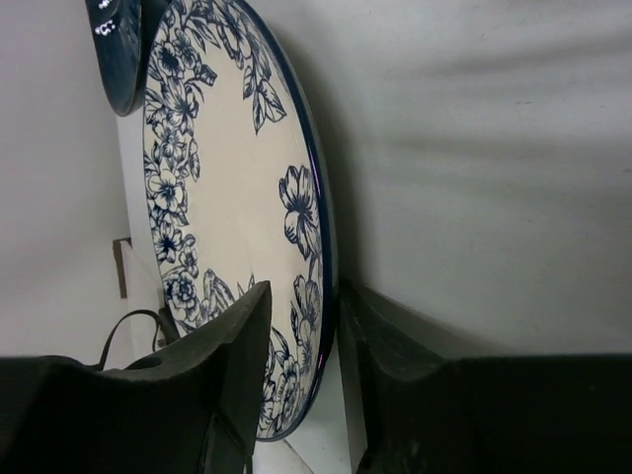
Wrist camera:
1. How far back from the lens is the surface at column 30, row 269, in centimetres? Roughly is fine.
Approx. 49 centimetres
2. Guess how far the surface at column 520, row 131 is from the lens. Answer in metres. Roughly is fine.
Approx. 0.09 metres
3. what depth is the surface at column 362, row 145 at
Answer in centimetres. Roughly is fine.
Approx. 13 centimetres
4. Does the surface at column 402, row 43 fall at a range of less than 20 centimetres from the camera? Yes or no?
Yes
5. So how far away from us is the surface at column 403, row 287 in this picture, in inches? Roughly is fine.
Approx. 5 inches
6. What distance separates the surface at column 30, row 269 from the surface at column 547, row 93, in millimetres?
Approx. 589 millimetres
